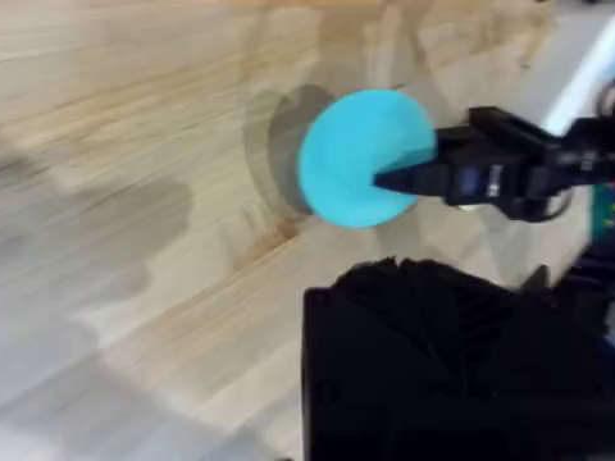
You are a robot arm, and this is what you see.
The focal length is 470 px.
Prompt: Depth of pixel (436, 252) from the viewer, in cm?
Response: 58.5 cm.

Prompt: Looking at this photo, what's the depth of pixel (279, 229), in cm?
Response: 40.4 cm.

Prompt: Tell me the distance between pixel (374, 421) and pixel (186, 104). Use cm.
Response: 27.0 cm.

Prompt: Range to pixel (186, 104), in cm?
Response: 32.7 cm.

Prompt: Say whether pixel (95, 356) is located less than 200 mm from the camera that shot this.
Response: No.

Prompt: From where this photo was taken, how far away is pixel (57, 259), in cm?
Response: 28.3 cm.

